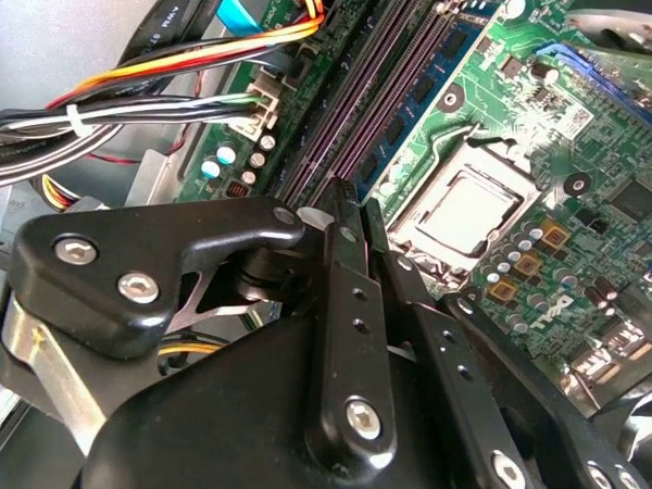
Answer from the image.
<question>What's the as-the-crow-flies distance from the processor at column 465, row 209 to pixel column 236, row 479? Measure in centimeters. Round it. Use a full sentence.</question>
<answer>Measured in 3D, the distance from the processor at column 465, row 209 to pixel column 236, row 479 is 17 cm.</answer>
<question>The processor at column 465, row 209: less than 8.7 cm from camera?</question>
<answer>no</answer>
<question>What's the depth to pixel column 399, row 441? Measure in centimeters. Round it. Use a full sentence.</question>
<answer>The camera is separated from pixel column 399, row 441 by 7 cm.</answer>
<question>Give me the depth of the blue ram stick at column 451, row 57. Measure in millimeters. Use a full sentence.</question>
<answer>The estimated depth of the blue ram stick at column 451, row 57 from the camera is 151 mm.</answer>
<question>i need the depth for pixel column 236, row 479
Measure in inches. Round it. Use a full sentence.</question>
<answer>In this image, the depth of pixel column 236, row 479 is roughly 2 in.</answer>
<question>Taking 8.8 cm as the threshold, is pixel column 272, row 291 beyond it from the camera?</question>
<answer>yes</answer>
